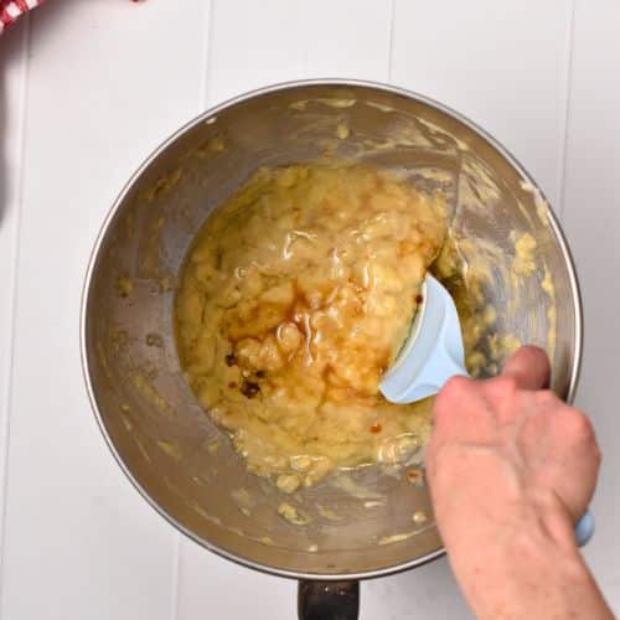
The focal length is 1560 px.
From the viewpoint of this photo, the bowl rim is 27.2 inches away.
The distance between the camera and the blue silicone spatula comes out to 28.8 inches.
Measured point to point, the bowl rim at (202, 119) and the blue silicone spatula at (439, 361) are 6.2 inches apart.
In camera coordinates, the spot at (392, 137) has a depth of 29.7 inches.
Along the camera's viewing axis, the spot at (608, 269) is 31.0 inches out.
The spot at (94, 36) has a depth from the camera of 30.9 inches.
